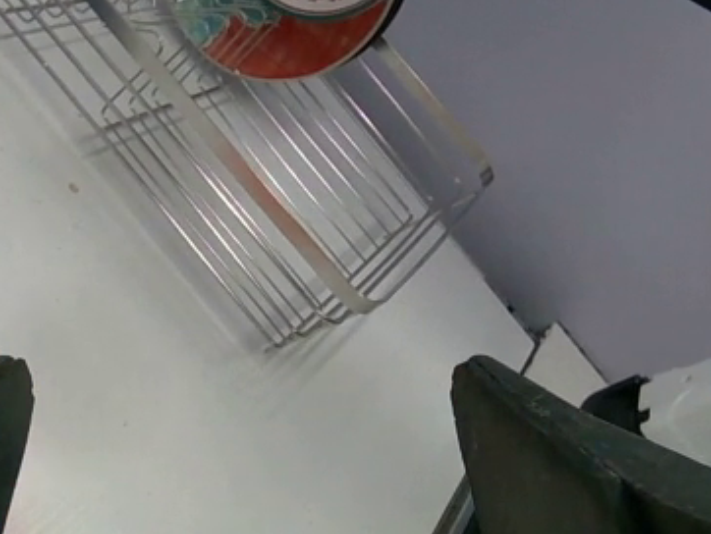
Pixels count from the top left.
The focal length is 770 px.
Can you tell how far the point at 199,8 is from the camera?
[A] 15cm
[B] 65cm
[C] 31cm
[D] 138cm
[B]
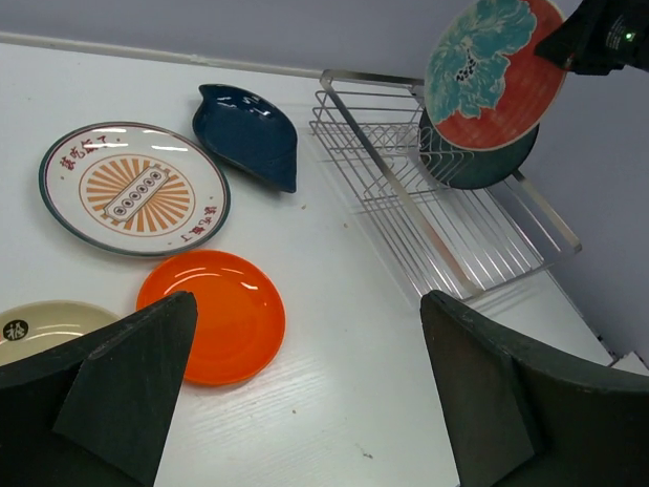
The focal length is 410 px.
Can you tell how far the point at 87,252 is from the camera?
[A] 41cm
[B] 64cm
[A]
